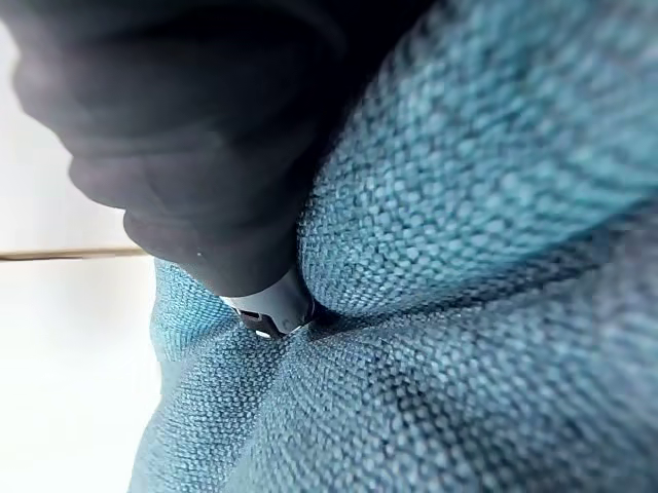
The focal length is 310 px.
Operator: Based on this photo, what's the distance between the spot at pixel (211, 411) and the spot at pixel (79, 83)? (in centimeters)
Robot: ~8.1 cm.
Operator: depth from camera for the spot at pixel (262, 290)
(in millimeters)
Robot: ~75 mm.
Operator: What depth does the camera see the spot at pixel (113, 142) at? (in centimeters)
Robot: ~4.5 cm.
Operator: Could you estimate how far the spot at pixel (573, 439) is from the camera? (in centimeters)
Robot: ~3.6 cm.
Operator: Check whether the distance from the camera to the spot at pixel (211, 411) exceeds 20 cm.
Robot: No.
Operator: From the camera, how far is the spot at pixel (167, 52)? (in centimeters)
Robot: ~3.8 cm.
